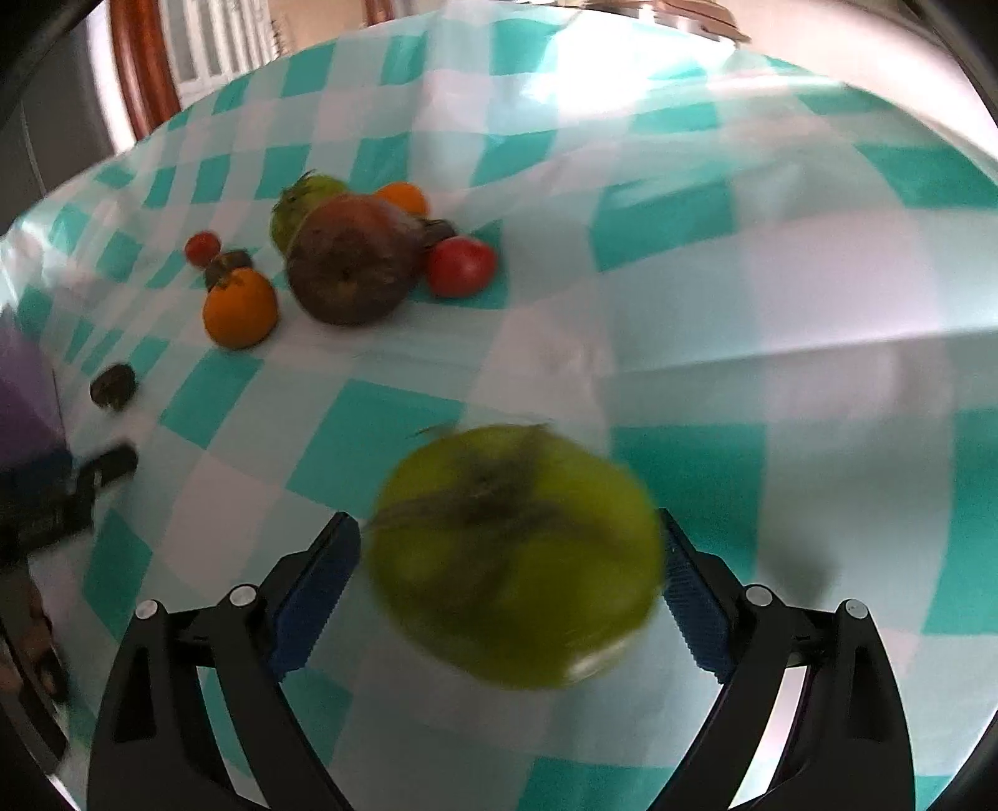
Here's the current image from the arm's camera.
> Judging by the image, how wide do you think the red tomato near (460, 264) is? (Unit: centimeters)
3.8 centimeters.
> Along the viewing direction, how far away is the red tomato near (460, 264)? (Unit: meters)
0.188 meters.
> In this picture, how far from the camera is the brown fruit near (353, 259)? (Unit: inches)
6.5 inches.
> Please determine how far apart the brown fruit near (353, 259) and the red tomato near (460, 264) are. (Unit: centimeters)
5.5 centimeters.
